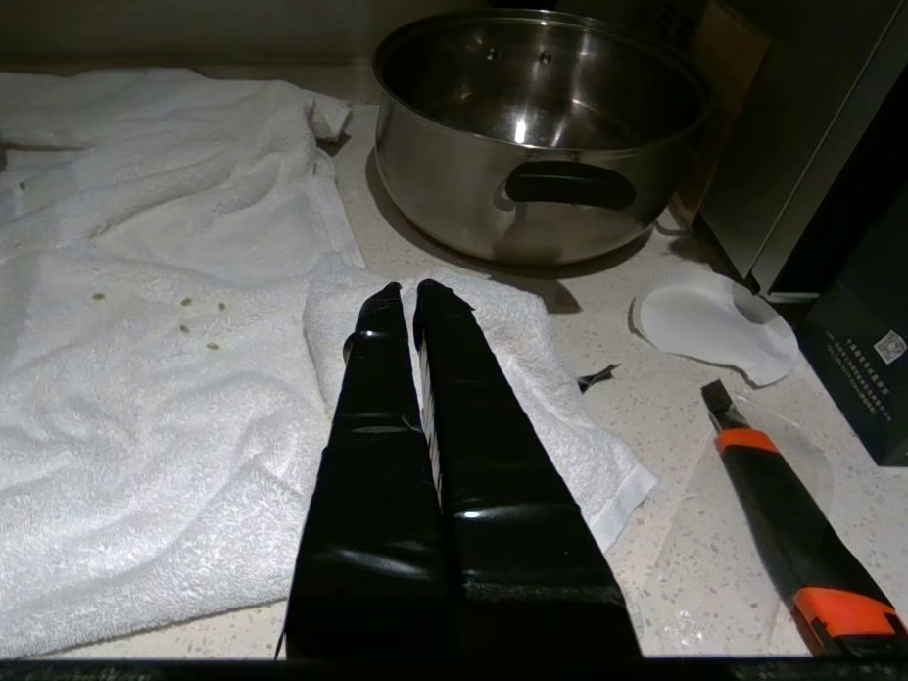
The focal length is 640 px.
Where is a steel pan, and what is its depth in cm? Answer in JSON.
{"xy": [534, 123], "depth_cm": 56.9}
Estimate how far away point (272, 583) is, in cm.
29.5
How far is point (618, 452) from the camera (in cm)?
34.0
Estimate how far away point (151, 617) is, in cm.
28.5
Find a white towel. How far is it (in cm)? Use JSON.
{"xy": [130, 366], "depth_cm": 39.0}
